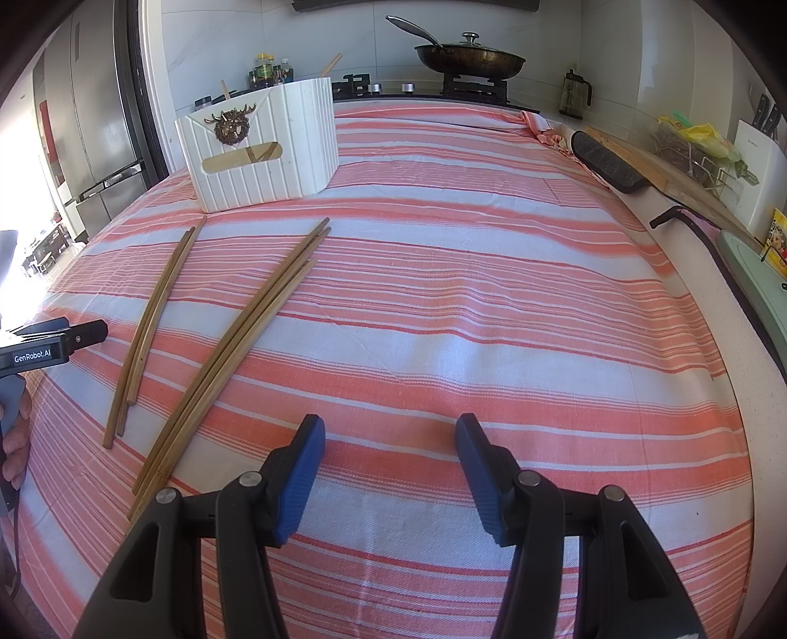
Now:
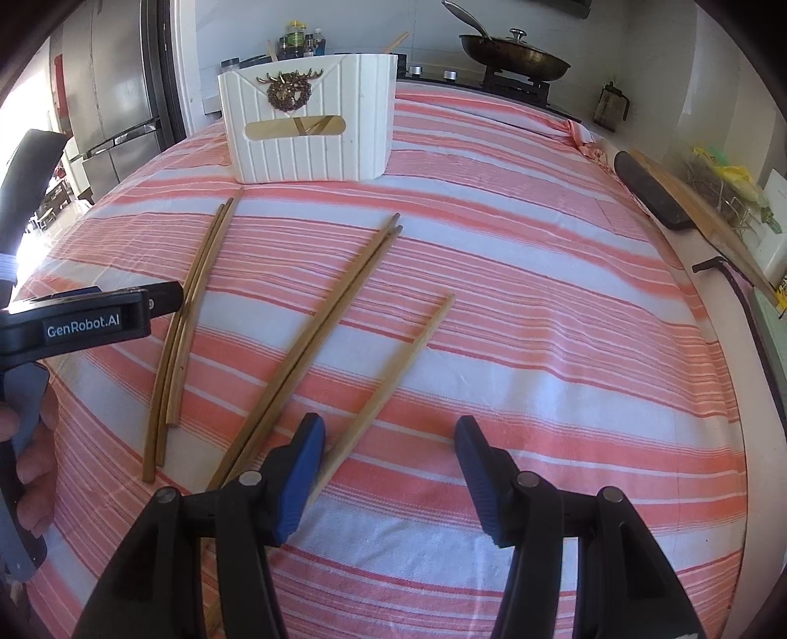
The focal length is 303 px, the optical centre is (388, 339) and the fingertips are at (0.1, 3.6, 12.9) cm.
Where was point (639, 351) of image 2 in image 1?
[578, 308]
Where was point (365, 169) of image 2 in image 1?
[306, 186]
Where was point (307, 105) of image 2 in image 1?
[248, 137]
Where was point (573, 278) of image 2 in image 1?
[499, 249]
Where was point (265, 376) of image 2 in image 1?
[201, 359]
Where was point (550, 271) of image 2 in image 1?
[471, 245]
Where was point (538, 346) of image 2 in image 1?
[447, 312]
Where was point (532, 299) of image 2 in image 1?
[447, 272]
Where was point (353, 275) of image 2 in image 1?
[279, 274]
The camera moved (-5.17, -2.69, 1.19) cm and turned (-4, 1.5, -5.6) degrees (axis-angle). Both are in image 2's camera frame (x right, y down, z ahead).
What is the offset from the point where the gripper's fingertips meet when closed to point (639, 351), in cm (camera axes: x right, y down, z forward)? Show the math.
Match in image 1: (578, 308)
Lens distortion: too large to triangulate
Depth ≈ 15.1 cm
Right of the camera ≈ 16.9 cm
Down from the camera ≈ 0.8 cm
Offset = (right, down, depth) − fingertips = (16.9, 0.8, 15.1) − (0.1, 3.6, 12.9) = (16.8, -2.8, 2.2) cm
Between the fingers? no
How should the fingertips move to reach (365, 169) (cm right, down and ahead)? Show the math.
Match in image 1: (306, 186)
Lens distortion: too large to triangulate
Depth ≈ 24.1 cm
Right of the camera ≈ -2.1 cm
Down from the camera ≈ -15.3 cm
Offset = (right, down, depth) − fingertips = (-2.1, -15.3, 24.1) − (0.1, 3.6, 12.9) = (-2.2, -18.9, 11.2) cm
Between the fingers? no
